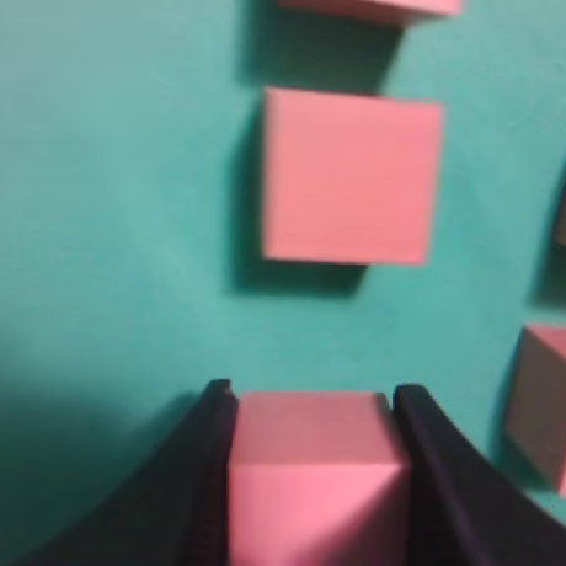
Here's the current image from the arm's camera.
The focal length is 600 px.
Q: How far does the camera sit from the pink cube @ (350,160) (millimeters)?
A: ~114mm
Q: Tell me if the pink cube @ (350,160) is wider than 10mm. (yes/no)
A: yes
